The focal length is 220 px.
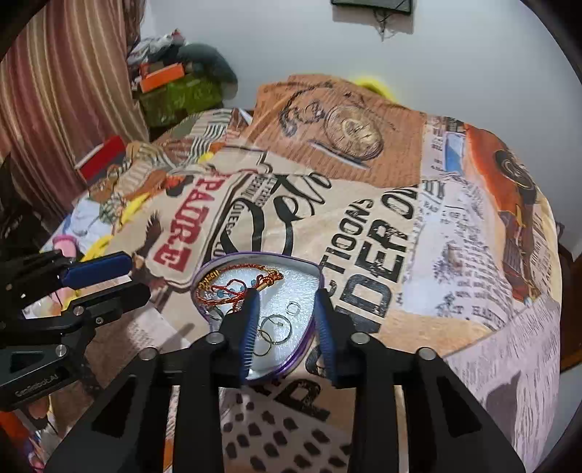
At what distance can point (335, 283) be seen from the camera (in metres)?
0.184

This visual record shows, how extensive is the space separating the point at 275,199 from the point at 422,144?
42.2 cm

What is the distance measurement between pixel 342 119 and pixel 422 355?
1.460 feet

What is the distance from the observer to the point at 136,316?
165 millimetres

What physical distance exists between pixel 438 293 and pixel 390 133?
1.321ft

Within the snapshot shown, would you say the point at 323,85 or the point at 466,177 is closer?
the point at 466,177

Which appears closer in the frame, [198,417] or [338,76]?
[198,417]

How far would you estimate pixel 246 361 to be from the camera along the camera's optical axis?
7.6cm

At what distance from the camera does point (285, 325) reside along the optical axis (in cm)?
14.7

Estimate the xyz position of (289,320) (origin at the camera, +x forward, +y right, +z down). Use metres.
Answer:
(0.149, 0.004, 0.055)

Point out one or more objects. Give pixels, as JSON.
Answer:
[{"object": "rings", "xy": [276, 328]}]

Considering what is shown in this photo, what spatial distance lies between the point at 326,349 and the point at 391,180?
1.166ft

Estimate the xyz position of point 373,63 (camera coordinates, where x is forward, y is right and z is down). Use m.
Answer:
(0.830, 0.471, -0.924)

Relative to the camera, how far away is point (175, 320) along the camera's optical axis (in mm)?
175

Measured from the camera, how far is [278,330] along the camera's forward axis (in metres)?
0.146

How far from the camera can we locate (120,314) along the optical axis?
0.319 ft

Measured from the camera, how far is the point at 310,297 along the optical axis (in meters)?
0.155

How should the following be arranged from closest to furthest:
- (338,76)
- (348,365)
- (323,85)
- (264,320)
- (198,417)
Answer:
(198,417), (348,365), (264,320), (323,85), (338,76)
